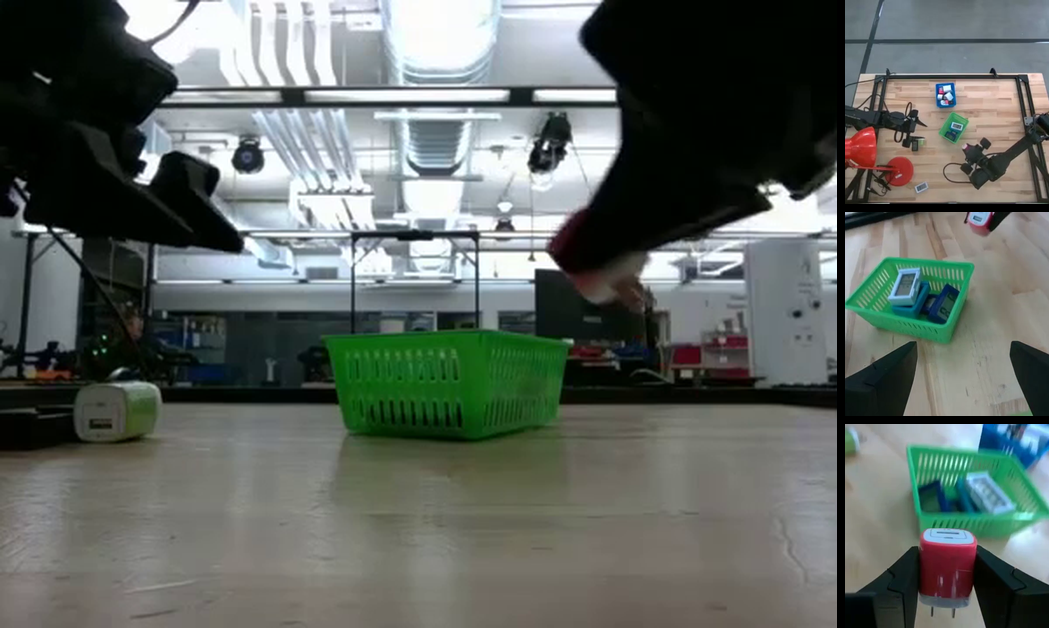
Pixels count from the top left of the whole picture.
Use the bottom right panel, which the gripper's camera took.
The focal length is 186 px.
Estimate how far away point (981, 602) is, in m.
0.087
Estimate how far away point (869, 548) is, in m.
0.197
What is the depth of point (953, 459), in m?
0.244
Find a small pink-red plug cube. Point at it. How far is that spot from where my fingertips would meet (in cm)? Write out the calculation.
Where the fingertips would meet: at (949, 555), depth ≈ 10.9 cm
Small pink-red plug cube: at (948, 568), depth ≈ 9.1 cm
Ahead = object depth - fingertip depth = 9.1 - 10.9 = -1.8 cm
Right of the fingertips ≈ -0.2 cm
Down from the fingertips ≈ 0.3 cm
Straight-line distance = sqrt(ahead^2 + right^2 + down^2) = sqrt((-1.8)^2 + (-0.2)^2 + 0.3^2) = 1.8 cm
